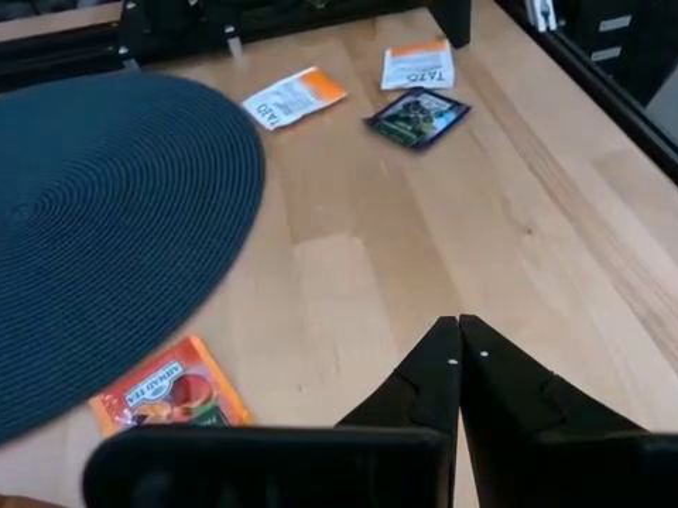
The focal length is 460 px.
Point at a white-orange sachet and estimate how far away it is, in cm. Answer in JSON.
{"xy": [293, 98], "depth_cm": 42.0}
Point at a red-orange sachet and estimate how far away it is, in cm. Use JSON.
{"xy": [168, 398], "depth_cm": 25.1}
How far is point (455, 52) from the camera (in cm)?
45.9
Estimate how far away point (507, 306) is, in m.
0.279
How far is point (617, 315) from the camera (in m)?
0.271
